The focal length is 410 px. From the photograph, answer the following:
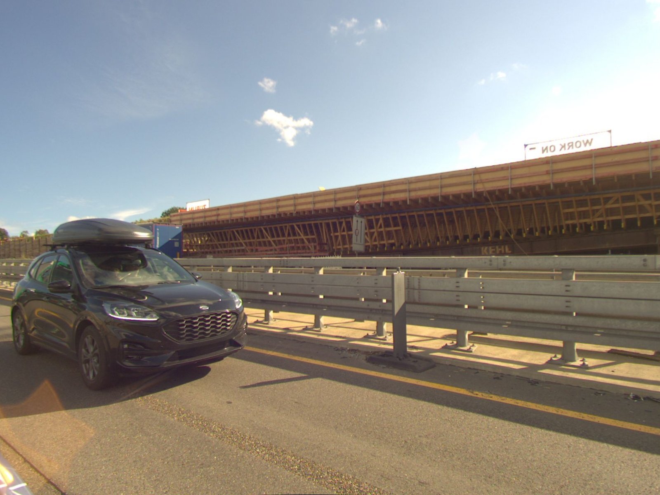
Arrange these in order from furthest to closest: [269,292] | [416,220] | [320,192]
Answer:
[320,192] → [416,220] → [269,292]

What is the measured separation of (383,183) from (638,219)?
46.4 feet

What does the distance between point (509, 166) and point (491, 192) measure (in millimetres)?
1513

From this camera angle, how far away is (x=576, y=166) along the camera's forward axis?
19.2 m

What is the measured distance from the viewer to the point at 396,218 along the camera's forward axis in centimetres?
2848

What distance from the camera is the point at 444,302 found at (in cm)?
597

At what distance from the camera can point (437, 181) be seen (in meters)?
23.1

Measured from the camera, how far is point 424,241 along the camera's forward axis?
26.7m

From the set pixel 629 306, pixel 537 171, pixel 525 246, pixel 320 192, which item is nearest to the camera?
pixel 629 306

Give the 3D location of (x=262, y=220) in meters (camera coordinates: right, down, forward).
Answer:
(-5.26, -1.99, 31.61)

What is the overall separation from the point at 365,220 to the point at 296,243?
12104mm

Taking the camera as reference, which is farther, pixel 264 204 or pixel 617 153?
pixel 264 204

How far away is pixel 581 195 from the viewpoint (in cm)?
2033

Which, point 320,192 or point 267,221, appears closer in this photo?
point 320,192

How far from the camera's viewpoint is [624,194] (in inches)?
778

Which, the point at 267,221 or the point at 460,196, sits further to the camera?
the point at 267,221

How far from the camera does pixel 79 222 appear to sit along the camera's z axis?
608 centimetres

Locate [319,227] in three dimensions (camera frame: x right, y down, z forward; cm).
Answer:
(-85, -147, 3050)

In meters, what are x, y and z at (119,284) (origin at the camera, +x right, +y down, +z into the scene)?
(-3.35, 0.56, 6.39)

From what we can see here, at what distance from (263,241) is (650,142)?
25.5 meters

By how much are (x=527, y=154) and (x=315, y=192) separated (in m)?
13.2

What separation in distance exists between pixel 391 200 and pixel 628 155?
36.8 feet

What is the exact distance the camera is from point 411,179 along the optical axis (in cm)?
2398
